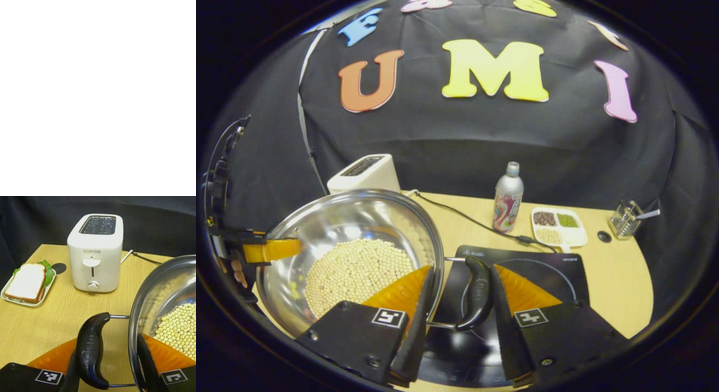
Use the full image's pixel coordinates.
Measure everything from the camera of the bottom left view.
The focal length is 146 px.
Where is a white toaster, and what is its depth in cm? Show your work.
Position in the image: (95, 253)
Endpoints: (68, 251), (121, 254)
Size in pixels = √((121 - 68)² + (254 - 251)²) = 53 px
True size ≈ 11.1 cm
Distance from the camera = focal length · true size / size in pixels = 146 · 11.1 / 53 = 30.6 cm
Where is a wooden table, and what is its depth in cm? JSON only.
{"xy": [30, 333], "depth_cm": 25.8}
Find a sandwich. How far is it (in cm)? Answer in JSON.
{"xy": [28, 283], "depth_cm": 32.2}
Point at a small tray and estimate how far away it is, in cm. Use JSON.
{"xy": [7, 298], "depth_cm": 30.7}
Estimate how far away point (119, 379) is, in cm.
21.0
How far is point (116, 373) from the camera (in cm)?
22.0
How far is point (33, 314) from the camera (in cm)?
29.5
